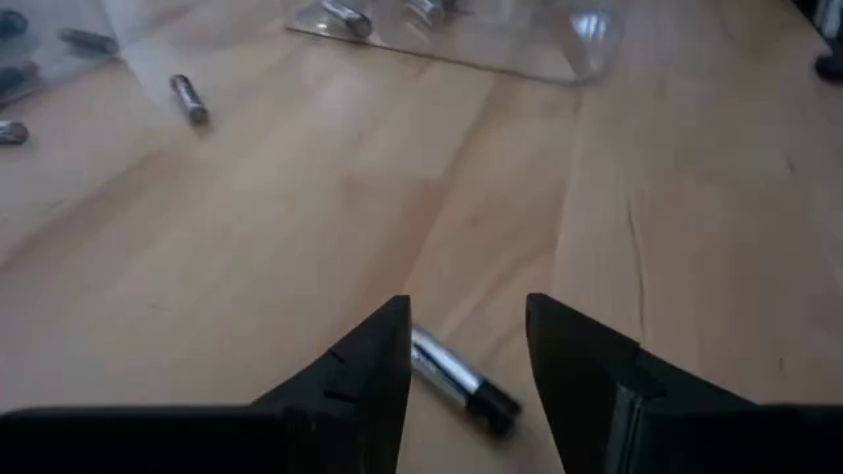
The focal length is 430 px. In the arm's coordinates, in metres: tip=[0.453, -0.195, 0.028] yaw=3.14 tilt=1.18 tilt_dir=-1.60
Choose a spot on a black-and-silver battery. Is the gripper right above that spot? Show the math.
Black-and-silver battery: pixel (464, 386)
Spot straight below the gripper: (454, 364)
Offset right in the image ≈ 0.003 m
Offset up in the image ≈ -0.006 m
Image right, in the arm's axes = (cos(yaw), sin(yaw)) = (cos(3.14), sin(3.14)) = (-1.000, 0.002)
Image up, in the arm's axes = (-sin(yaw), cos(yaw)) = (-0.002, -1.000)
Move = offset right × image right + offset up × image up = 0.003 × (-1.000, 0.002) + (-0.006) × (-0.002, -1.000) = (-0.003, 0.006) m
Goal = tip + move = (0.453, -0.195) + (-0.003, 0.006) = (0.450, -0.189) m
Length of the move = √((-0.003)² + 0.006²) = 0.007 m
Lined up (within 0.02 m)? 0.007 < 0.02, so yes
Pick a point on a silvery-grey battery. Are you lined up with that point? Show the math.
Silvery-grey battery: pixel (361, 20)
Spot straight below the gripper: (454, 364)
Offset right in the image ≈ -0.051 m
Offset up in the image ≈ 0.240 m
Image right, in the arm's axes = (cos(yaw), sin(yaw)) = (cos(3.14), sin(3.14)) = (-1.000, 0.002)
Image up, in the arm's axes = (-sin(yaw), cos(yaw)) = (-0.002, -1.000)
Move = offset right × image right + offset up × image up = -0.051 × (-1.000, 0.002) + 0.240 × (-0.002, -1.000) = (0.051, -0.240) m
Goal = tip + move = (0.453, -0.195) + (0.051, -0.240) = (0.504, -0.435) m
Length of the move = √(0.051² + (-0.240)²) = 0.245 m
Lined up (within 0.02 m)? 0.245 ≥ 0.02, so no
